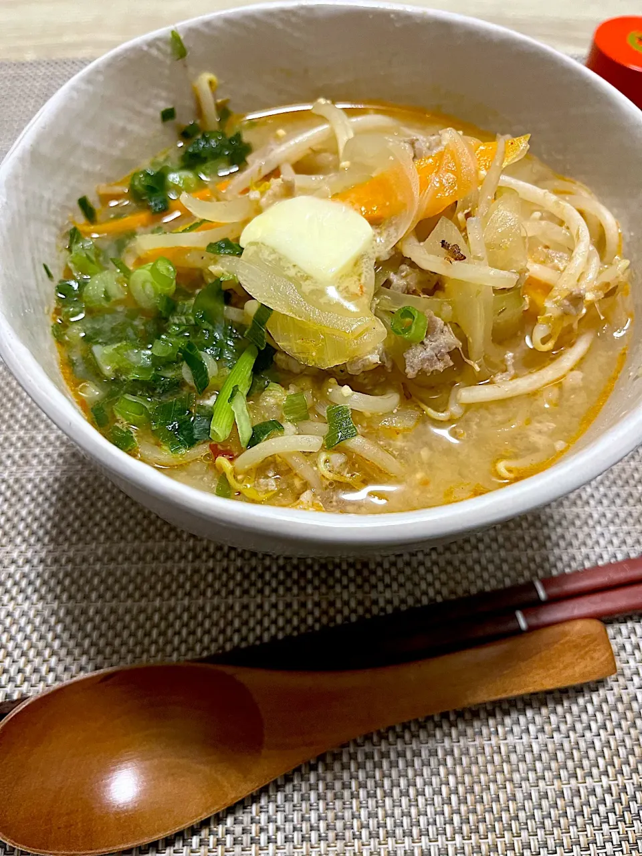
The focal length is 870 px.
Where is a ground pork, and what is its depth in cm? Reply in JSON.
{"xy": [431, 348], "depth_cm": 21.5}
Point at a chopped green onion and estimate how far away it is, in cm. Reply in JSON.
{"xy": [226, 393], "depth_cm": 21.2}
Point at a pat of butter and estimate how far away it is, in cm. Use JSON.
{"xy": [311, 235], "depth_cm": 21.3}
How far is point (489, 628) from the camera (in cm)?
21.2
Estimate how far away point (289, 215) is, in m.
0.218
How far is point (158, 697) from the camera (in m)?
0.201
